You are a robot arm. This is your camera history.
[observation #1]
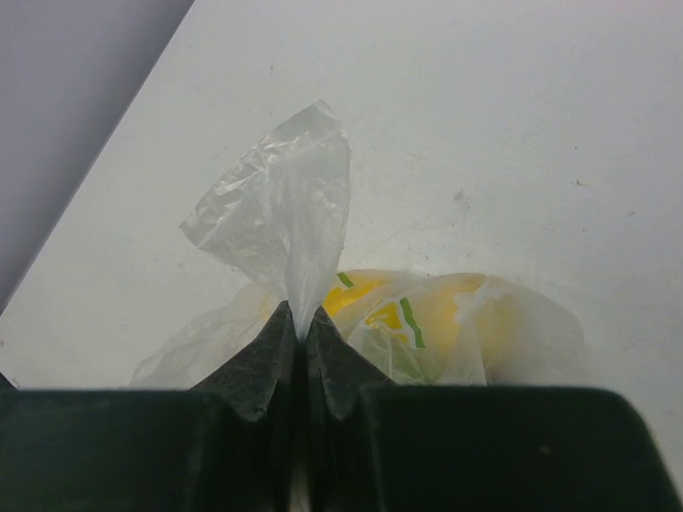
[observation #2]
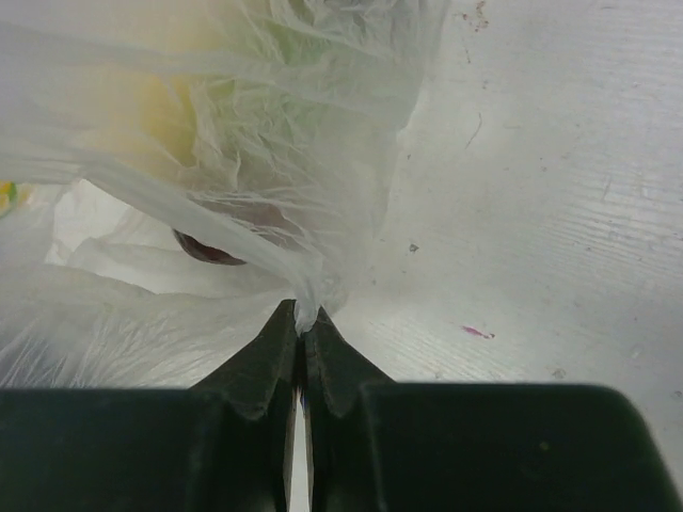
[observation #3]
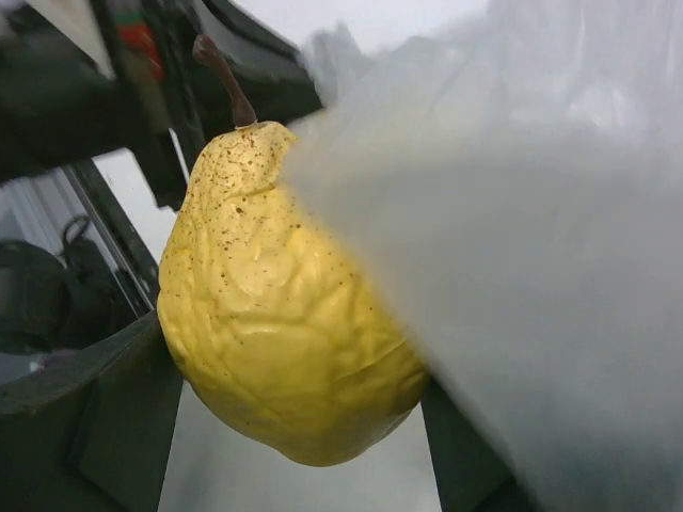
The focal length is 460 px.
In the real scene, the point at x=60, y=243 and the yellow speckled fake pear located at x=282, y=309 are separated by 53.2 cm, point to point.
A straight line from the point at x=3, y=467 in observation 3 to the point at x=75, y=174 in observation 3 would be 58.2 cm long.
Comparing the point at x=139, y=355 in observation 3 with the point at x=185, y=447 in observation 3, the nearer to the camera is the point at x=139, y=355 in observation 3.
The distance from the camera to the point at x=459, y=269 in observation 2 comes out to 24.7 cm.
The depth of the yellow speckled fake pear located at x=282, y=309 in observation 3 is 9.2 cm.
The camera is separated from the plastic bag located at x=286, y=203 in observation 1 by 14.2 cm.
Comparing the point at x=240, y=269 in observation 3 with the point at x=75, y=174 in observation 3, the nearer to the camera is the point at x=240, y=269 in observation 3.
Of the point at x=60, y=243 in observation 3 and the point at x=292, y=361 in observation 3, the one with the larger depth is the point at x=60, y=243 in observation 3.
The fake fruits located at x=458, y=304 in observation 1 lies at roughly 41.9 cm from the camera.
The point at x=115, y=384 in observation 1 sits 51.5 cm from the camera.
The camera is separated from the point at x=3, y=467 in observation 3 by 5.4 cm.
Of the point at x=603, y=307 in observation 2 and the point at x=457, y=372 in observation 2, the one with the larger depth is the point at x=457, y=372 in observation 2.
